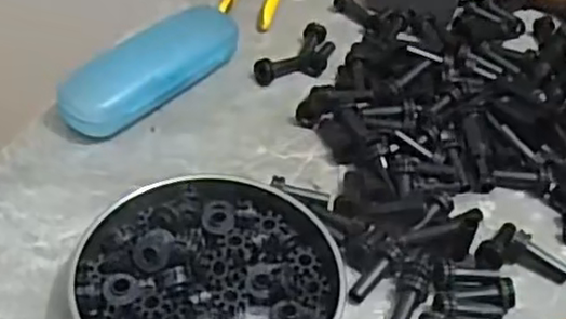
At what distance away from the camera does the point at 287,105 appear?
547mm

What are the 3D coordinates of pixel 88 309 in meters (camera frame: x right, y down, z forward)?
(-0.098, 0.076, 0.381)

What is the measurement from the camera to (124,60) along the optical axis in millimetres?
520

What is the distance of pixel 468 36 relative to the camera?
0.602 m

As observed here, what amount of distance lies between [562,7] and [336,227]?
1.195 feet

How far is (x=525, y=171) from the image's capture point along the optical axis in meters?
0.496

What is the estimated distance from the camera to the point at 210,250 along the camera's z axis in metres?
0.408

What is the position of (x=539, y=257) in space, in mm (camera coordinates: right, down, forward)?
(154, 59, 447)

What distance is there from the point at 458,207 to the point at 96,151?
23.6cm

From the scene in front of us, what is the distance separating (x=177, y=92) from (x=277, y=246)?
0.165 metres

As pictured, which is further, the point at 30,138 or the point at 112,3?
the point at 112,3

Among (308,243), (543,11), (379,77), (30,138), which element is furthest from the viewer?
(543,11)

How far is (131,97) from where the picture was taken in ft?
1.659

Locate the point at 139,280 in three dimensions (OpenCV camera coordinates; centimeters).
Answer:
(-7.4, 6.3, 39.3)

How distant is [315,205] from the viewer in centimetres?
46.2

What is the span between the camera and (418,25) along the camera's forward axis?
0.621 metres

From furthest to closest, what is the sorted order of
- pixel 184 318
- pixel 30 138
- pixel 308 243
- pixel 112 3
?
pixel 112 3, pixel 30 138, pixel 308 243, pixel 184 318

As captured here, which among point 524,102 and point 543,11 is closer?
point 524,102

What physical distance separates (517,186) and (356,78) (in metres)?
0.145

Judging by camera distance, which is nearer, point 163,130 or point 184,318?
point 184,318

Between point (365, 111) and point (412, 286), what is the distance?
0.155m

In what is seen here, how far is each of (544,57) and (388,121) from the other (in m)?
0.164

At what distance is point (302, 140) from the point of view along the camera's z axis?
1.705 ft
